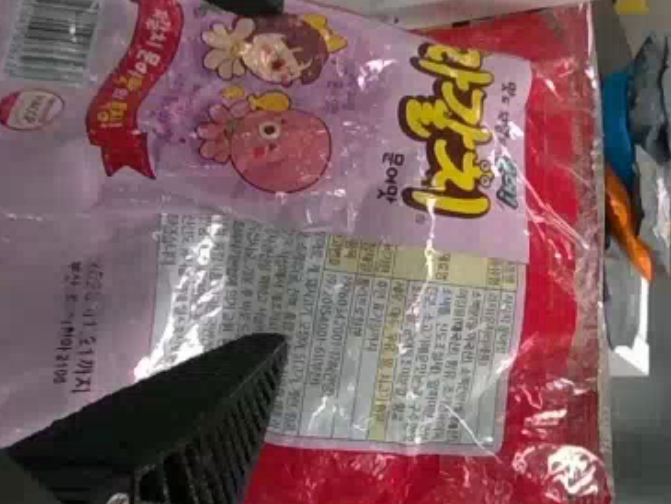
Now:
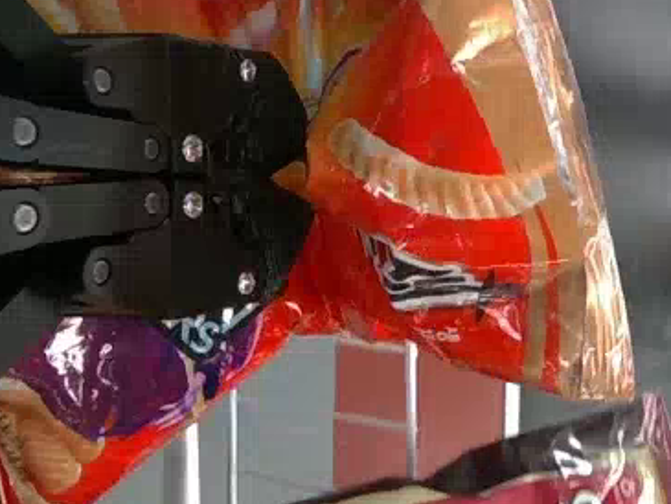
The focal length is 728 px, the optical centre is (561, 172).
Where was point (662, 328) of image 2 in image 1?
out of view
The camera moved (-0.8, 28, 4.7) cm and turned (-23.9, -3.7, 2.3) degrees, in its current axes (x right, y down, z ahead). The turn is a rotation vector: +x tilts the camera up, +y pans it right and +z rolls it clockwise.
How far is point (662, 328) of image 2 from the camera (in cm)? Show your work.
Same point in image 1: out of view, so can't triangulate
Estimated depth ≈ 397.9 cm
